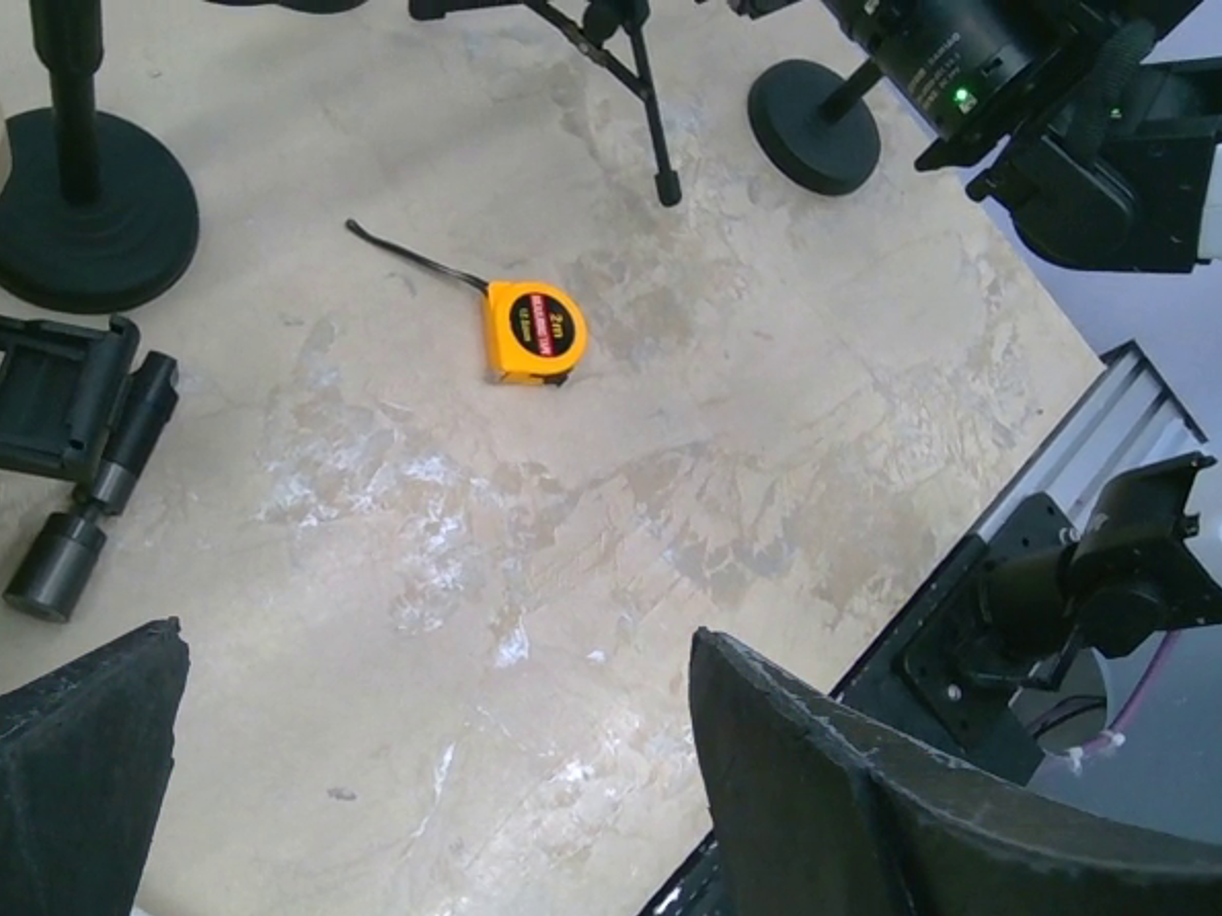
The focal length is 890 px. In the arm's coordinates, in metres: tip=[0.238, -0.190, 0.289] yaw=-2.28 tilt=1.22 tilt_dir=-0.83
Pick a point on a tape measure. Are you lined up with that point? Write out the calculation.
Tape measure: at (535, 327)
Going straight down, the gripper lands at: (264, 763)
Error right in the image ≈ 0.123 m
Error up in the image ≈ 0.233 m
Image right, in the arm's axes = (cos(yaw), sin(yaw)) = (cos(-2.28), sin(-2.28)) = (-0.651, -0.759)
Image up, in the arm's axes = (-sin(yaw), cos(yaw)) = (0.759, -0.651)
Move = error right × image right + error up × image up = 0.123 × (-0.651, -0.759) + 0.233 × (0.759, -0.651) = (0.097, -0.245) m
Target = tip + move = (0.238, -0.190) + (0.097, -0.245) = (0.335, -0.435) m
Distance to move = √(0.097² + (-0.245)²) = 0.264 m
Lined up (within 0.02 m)? 0.264 ≥ 0.02, so no
